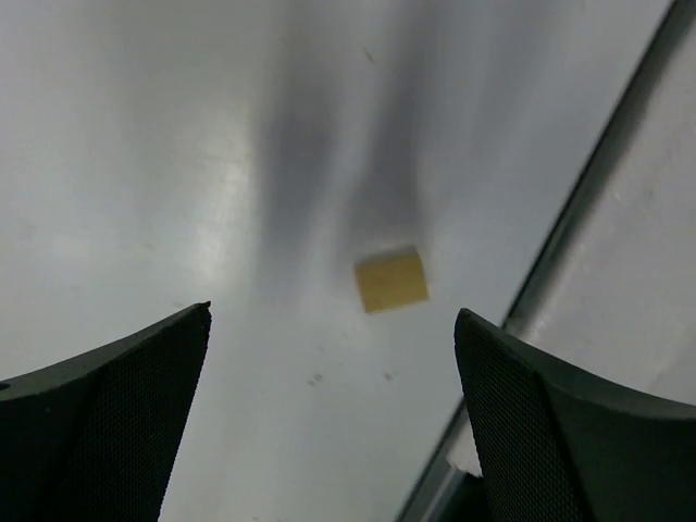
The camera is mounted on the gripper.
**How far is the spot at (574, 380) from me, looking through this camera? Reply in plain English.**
It's 84 mm away.

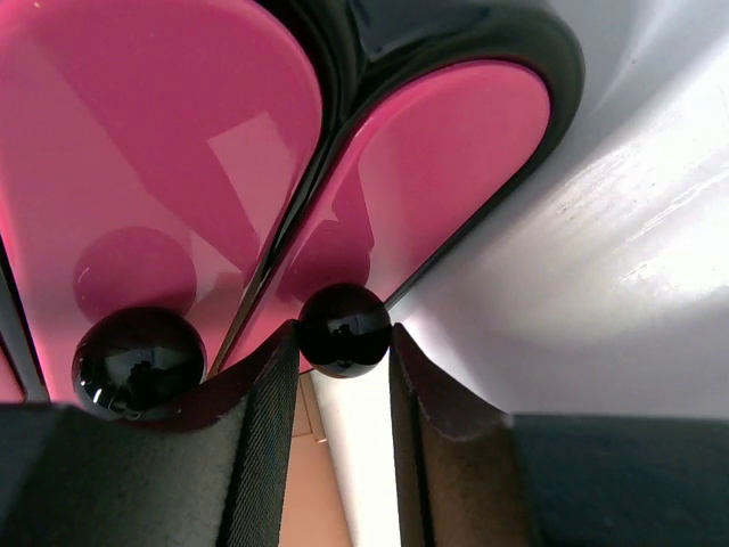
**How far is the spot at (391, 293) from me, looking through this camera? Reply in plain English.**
It's 159 mm away.

